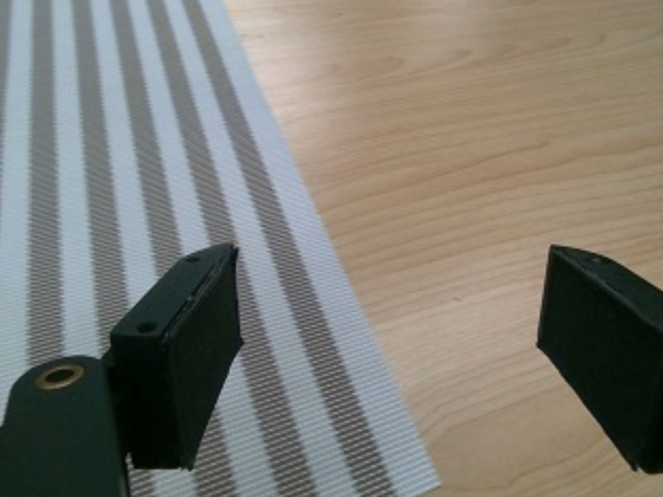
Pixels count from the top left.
The estimated depth of the spot at pixel column 409, row 153 from the camera is 237 mm.
The vector from the spot at pixel column 640, row 474 to the spot at pixel column 372, row 402 has a length of 93 mm.
The spot at pixel column 530, row 304 appears at a camera distance of 187 mm.
The spot at pixel column 530, row 304 and the spot at pixel column 409, row 153 are 97 mm apart.
The z-distance from the camera to the spot at pixel column 379, row 26 is 314 mm.
